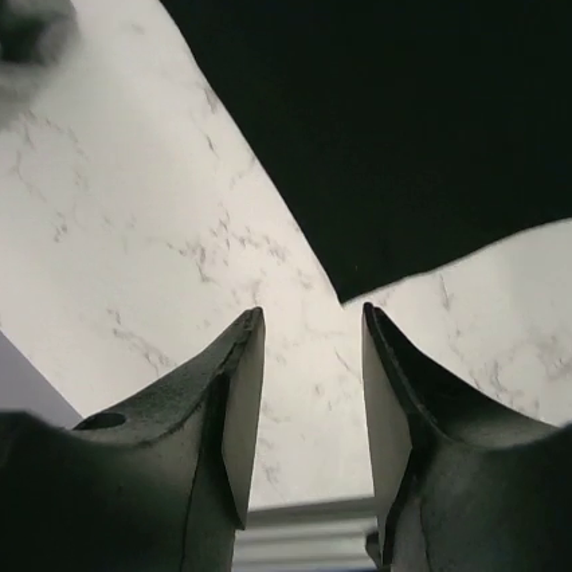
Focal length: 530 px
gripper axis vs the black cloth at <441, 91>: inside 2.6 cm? No.
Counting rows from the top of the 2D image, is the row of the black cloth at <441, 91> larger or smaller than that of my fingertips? The row number is smaller for the black cloth at <441, 91>.
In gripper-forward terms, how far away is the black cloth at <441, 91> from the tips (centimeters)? Around 9.7 cm to go.
